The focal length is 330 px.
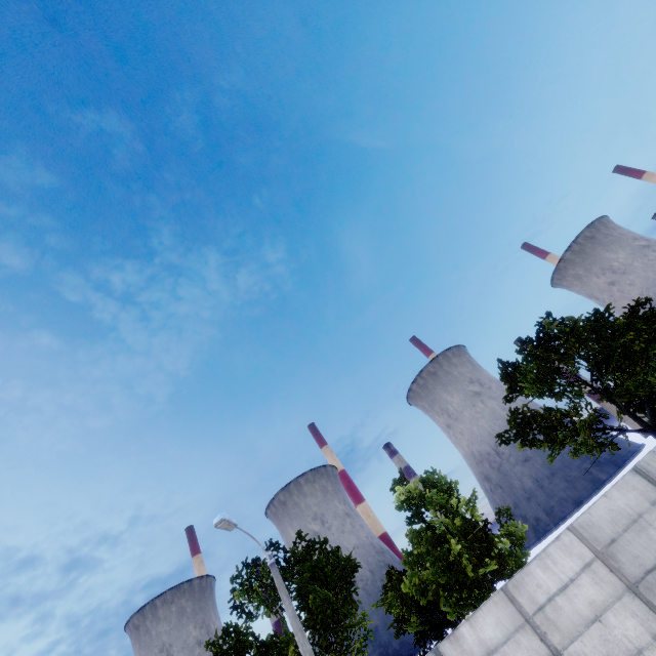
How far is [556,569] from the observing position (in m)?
10.3

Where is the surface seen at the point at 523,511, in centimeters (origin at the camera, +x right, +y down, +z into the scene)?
(4085, 3849, 6862)

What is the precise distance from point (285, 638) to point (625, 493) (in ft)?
56.7

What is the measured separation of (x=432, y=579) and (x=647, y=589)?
6023 millimetres

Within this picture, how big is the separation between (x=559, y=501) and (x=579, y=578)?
7039cm

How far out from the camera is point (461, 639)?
10305 millimetres

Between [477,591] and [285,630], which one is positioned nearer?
[477,591]

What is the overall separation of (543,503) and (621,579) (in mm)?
71346

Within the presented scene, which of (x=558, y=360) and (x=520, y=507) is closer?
(x=558, y=360)

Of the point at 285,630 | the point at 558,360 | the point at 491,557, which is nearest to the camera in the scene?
the point at 491,557

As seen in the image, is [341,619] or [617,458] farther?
[617,458]

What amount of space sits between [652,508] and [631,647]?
3.77m

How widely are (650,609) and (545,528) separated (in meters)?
71.4

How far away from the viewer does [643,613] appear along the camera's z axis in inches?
362

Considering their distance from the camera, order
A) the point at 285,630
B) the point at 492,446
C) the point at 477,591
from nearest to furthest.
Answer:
the point at 477,591 < the point at 285,630 < the point at 492,446

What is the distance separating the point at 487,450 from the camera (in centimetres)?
7875

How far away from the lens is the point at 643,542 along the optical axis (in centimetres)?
987

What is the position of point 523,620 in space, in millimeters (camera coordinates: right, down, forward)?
(5953, 8922, 10000)

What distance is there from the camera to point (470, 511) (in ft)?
41.5

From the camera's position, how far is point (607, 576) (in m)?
9.80

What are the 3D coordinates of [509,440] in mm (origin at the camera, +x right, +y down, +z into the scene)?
(8927, 5507, 16094)

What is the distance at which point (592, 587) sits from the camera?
32.1 feet

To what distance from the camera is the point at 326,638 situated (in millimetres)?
13883
